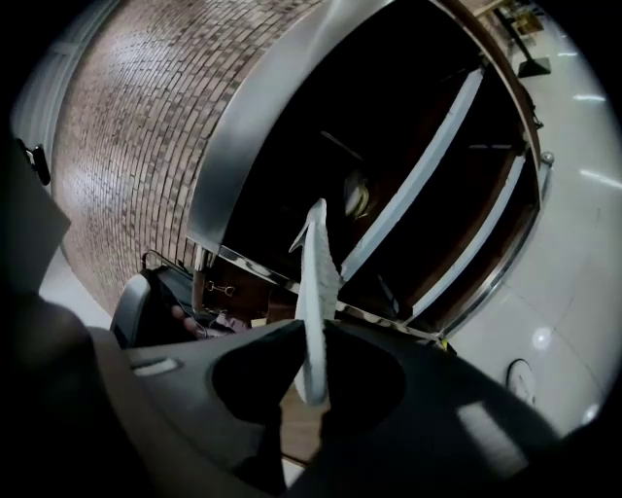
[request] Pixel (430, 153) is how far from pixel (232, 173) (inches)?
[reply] 13.3 in
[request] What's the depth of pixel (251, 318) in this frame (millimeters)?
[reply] 376 mm
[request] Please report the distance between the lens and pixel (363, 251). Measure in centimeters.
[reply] 28.2 cm
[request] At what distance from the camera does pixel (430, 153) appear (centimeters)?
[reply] 19.9 cm
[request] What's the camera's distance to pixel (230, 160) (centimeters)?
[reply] 17.6 cm
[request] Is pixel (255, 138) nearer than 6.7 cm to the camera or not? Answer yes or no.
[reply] no
